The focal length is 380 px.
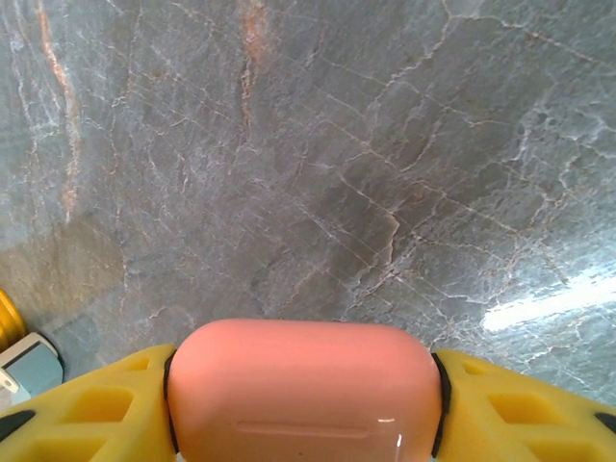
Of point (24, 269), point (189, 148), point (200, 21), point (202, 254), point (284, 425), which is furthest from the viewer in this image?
point (24, 269)

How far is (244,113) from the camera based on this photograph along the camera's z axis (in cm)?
13.2

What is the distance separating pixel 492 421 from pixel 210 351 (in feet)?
0.17

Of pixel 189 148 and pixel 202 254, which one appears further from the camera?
pixel 202 254

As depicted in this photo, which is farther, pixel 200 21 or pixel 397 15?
pixel 200 21

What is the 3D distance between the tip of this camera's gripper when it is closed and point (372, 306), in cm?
5.5

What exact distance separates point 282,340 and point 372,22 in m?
0.08

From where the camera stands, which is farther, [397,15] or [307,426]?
[397,15]

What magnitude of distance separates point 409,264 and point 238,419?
78mm

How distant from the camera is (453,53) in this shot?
3.70 inches

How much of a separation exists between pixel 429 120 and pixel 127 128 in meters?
0.13

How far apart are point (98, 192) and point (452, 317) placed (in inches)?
7.26

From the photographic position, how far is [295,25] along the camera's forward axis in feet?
0.36

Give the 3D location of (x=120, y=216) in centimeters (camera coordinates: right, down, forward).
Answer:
(-10.2, -0.6, 19.9)

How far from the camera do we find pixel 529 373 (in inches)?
4.88

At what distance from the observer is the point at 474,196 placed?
107 millimetres

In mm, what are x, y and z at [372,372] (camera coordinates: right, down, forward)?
(11, 27, 70)

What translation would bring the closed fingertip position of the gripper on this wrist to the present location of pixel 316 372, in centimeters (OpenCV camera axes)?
(0.0, -0.8, -2.4)

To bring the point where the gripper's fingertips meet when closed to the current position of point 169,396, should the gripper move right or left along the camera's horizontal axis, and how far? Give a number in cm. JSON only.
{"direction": "left", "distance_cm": 2.8}

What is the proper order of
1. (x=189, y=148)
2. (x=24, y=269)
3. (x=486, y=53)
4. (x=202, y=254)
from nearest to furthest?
1. (x=486, y=53)
2. (x=189, y=148)
3. (x=202, y=254)
4. (x=24, y=269)

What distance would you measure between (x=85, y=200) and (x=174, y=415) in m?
0.18

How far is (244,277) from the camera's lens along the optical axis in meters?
0.17

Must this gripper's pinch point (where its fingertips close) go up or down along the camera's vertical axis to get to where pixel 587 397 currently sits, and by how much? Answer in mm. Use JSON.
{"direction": "down", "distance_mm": 18}

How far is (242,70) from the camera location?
0.412 feet

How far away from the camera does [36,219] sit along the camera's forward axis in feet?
0.82

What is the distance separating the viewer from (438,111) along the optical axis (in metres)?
0.10

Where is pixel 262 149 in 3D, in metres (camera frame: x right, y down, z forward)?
(-0.018, -0.028, 0.136)
